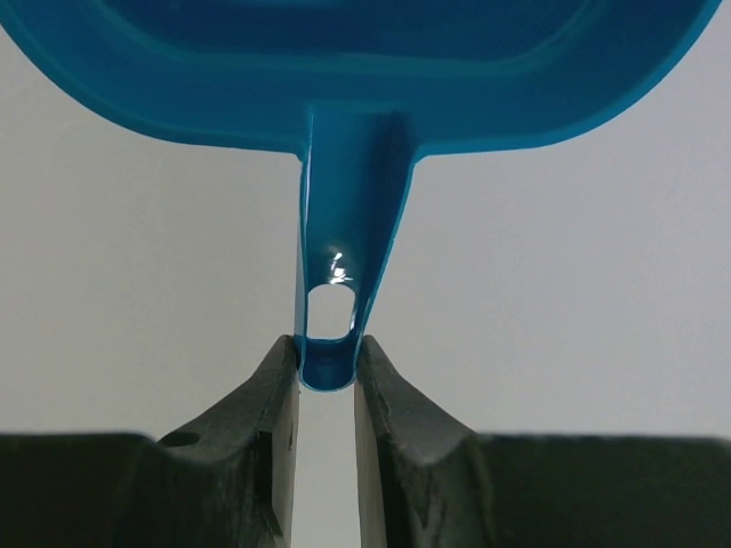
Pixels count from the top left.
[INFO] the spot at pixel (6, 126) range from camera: 18.5 centimeters
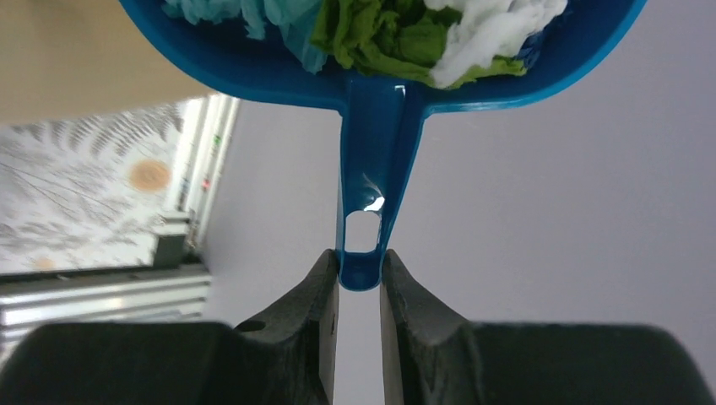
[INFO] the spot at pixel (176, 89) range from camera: 16.7 centimeters
